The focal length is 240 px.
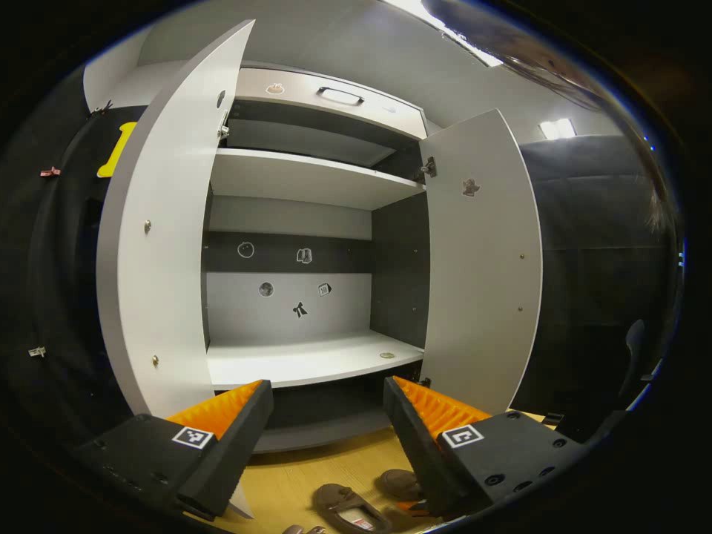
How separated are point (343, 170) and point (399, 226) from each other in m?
0.250

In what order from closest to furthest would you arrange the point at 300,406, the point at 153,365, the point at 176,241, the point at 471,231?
the point at 153,365 < the point at 176,241 < the point at 471,231 < the point at 300,406

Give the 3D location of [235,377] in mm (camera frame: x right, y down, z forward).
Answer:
(-203, 217, 329)

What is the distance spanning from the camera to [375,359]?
0.474m

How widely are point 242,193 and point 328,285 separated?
0.382m

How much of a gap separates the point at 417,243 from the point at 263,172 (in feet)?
1.315

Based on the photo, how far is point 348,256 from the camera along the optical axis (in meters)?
0.717

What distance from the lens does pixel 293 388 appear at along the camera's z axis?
60.2cm

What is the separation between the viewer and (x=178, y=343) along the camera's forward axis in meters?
0.167

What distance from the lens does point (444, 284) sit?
0.477 meters

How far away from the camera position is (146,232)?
0.106 meters

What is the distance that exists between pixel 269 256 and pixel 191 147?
0.456 m

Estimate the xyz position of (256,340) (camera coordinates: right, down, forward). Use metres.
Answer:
(-0.258, 0.220, 0.559)

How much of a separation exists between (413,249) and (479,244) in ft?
0.665

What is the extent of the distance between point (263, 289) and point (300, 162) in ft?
1.255

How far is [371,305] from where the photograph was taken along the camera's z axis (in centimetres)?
74.6

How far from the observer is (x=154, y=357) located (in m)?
0.105

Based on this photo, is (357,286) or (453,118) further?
(453,118)

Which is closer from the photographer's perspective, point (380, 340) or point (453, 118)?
point (380, 340)

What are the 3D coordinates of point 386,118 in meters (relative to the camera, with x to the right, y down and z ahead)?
(0.090, -0.420, 0.481)

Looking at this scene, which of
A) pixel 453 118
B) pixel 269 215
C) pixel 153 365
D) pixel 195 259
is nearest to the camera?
pixel 153 365

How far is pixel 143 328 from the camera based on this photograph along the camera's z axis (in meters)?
0.098

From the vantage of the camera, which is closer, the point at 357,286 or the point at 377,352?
the point at 377,352
